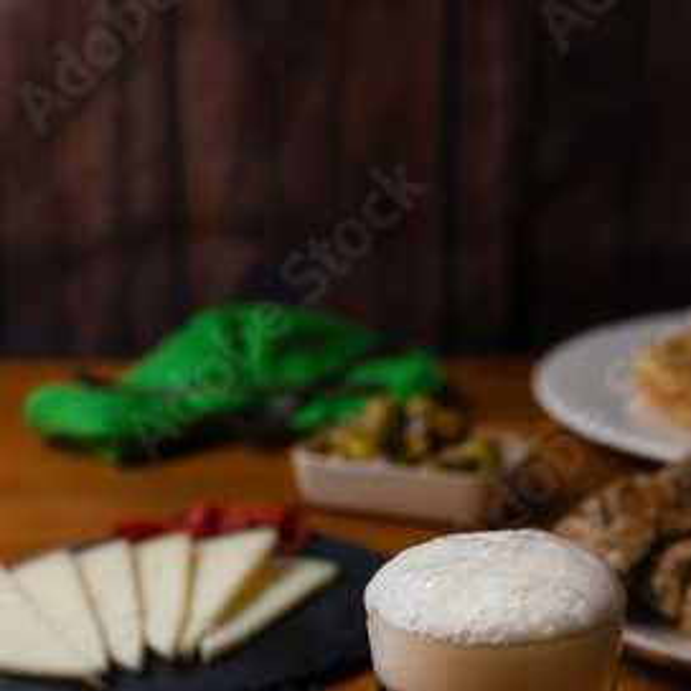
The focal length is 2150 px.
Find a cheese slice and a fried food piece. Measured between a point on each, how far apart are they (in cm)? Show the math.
Cheese slice: pixel (268, 600), depth ≈ 89.7 cm
Fried food piece: pixel (633, 519), depth ≈ 83.2 cm
Difference across the image ≈ 14.9 cm
Depth difference = 89.7 - 83.2 = 6.5 cm
Distance = √(difference across the image² + depth difference²) = √(14.9² + 6.5²) = 16.3 cm
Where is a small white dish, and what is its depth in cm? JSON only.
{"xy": [415, 486], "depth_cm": 98.2}
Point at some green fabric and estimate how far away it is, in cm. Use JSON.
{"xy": [232, 382], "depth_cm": 115.2}
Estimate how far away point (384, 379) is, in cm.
116.6
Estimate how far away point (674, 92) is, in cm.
157.9
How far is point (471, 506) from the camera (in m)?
0.981
